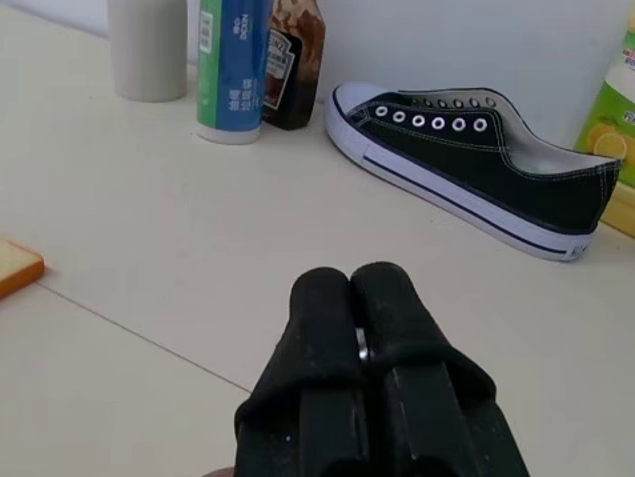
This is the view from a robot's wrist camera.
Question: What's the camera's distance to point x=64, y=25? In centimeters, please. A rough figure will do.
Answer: 71 cm

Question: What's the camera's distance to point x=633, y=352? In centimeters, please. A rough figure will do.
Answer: 33 cm

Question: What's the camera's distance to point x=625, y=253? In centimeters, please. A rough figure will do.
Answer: 43 cm

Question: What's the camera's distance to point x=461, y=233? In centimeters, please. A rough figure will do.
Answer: 42 cm

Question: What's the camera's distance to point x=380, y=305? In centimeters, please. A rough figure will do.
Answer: 8 cm

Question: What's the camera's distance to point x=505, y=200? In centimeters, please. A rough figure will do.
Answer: 41 cm

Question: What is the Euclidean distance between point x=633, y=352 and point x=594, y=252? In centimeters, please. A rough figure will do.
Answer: 11 cm

